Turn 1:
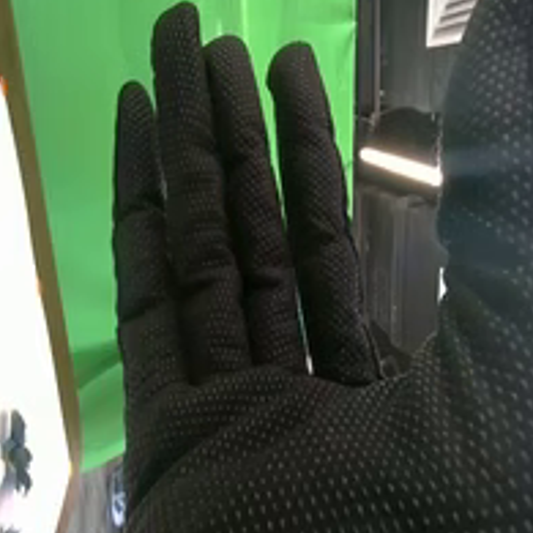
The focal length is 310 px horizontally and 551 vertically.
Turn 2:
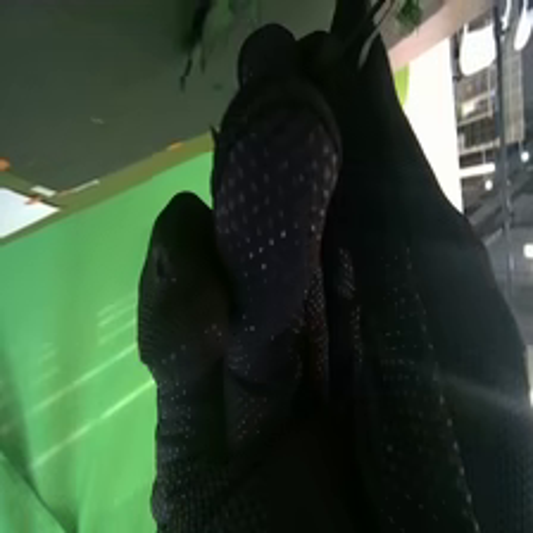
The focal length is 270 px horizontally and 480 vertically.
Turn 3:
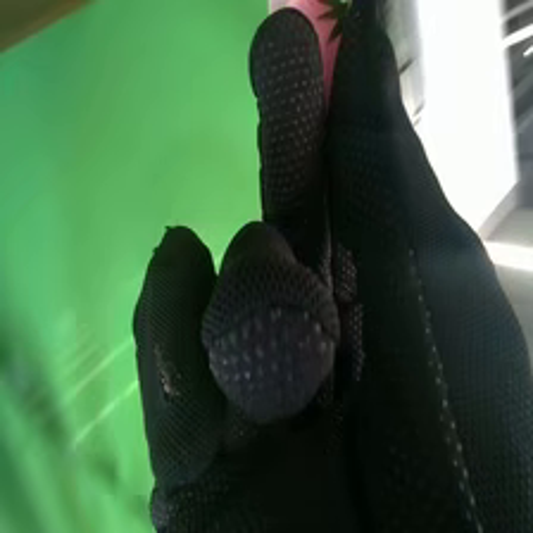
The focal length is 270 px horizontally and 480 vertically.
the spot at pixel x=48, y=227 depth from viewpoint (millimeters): 299
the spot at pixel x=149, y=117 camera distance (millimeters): 316
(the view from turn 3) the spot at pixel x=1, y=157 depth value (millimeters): 272
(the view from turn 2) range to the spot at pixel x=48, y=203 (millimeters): 256
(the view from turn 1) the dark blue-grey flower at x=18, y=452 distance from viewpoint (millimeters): 296
